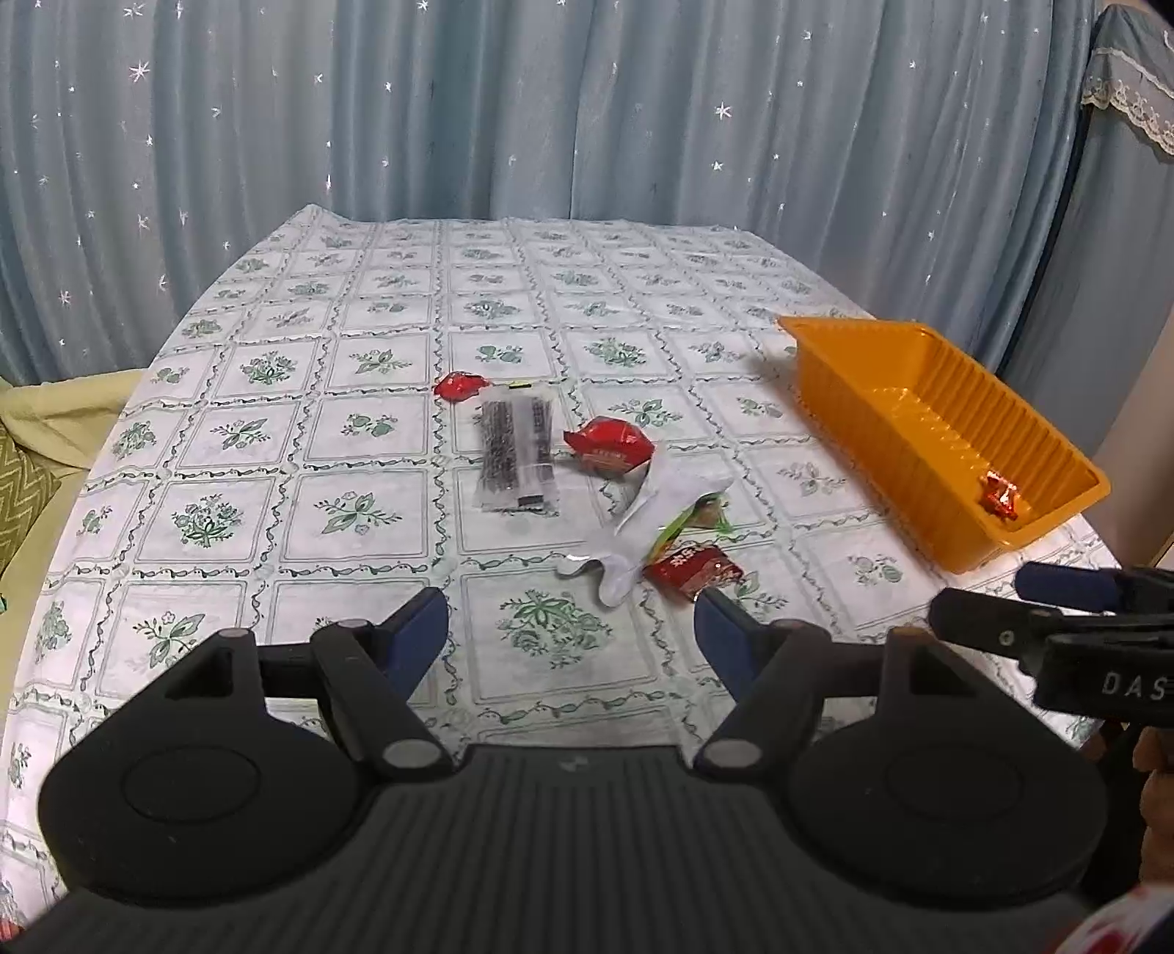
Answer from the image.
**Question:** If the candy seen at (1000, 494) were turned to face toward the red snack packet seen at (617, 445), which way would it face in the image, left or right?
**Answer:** left

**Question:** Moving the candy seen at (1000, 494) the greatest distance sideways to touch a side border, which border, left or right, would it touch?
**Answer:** left

